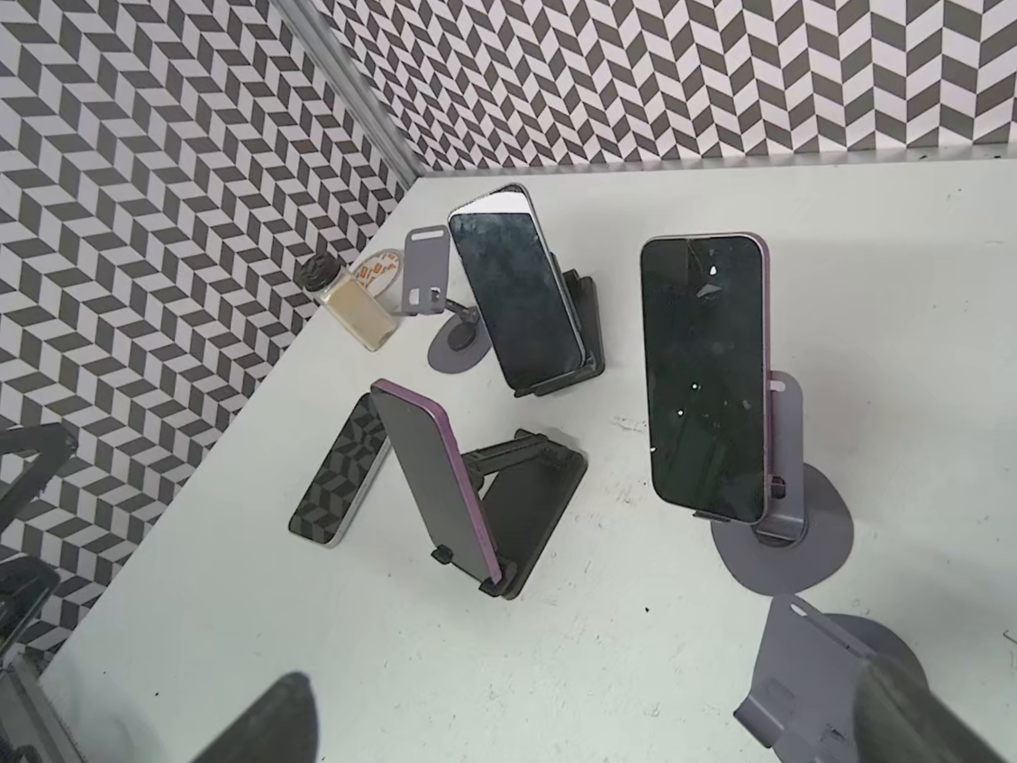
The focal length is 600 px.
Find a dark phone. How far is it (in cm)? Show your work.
Position in the image: (523, 303)
Endpoints: (475, 303), (559, 271)
Size in pixels = sqrt((559 - 475)^2 + (303 - 271)^2) = 90 px
True size: about 7.2 cm
Distance from the camera = focal length * true size / size in pixels = 600 * 7.2 / 90 = 48.0 cm
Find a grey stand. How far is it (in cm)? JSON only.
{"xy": [818, 648], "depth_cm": 24.8}
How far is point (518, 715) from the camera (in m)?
0.384
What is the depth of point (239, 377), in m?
0.756
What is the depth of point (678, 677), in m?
0.358
